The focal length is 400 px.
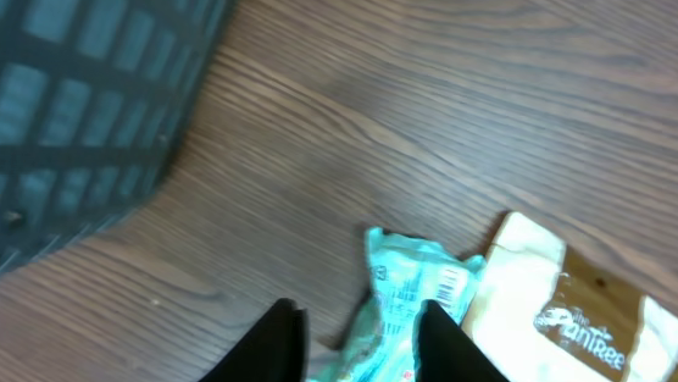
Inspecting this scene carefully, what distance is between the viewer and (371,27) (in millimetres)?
276

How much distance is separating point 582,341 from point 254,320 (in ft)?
0.729

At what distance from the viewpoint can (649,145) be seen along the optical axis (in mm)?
266

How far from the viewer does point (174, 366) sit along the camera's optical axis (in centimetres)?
30.3

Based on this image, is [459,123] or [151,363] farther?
[151,363]

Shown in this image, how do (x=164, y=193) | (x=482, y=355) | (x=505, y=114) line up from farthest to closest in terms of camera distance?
(x=164, y=193), (x=505, y=114), (x=482, y=355)

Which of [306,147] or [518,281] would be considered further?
[306,147]

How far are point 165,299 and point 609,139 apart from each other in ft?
1.116

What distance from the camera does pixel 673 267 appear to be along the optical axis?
10.62 inches

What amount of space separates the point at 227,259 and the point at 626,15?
33.0cm

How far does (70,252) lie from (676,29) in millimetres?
464

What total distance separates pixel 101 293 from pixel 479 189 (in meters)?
0.290

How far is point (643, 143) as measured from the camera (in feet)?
0.874

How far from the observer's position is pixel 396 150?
0.280 metres

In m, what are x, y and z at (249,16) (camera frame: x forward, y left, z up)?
(0.282, 0.064, 0.125)

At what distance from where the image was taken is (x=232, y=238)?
0.293 meters

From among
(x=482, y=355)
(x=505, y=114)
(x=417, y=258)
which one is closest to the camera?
(x=482, y=355)

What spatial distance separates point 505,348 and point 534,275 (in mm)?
51

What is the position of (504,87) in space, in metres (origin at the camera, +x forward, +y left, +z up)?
(0.272, -0.116, 0.073)

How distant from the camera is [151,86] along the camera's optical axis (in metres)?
0.219

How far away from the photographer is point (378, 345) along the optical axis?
0.805ft

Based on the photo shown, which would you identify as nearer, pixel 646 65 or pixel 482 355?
pixel 482 355

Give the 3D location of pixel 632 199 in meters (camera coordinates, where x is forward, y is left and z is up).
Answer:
(0.269, -0.206, -0.006)
